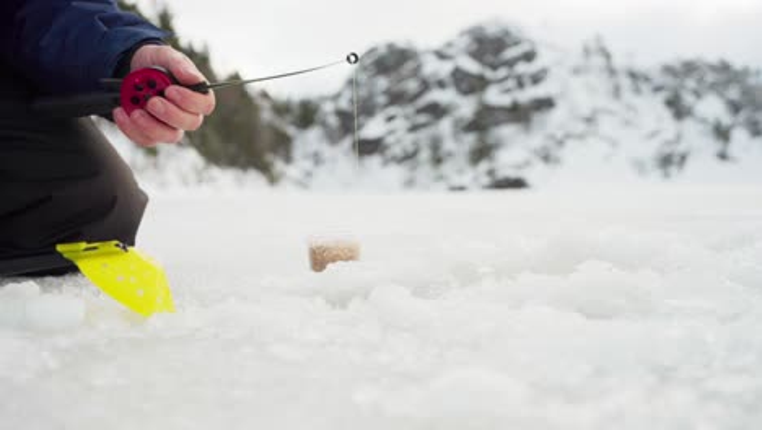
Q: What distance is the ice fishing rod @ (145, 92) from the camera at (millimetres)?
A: about 1029 mm
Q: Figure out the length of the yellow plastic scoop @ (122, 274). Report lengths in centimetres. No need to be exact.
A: about 14 cm
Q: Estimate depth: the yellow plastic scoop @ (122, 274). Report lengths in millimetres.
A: about 983 mm
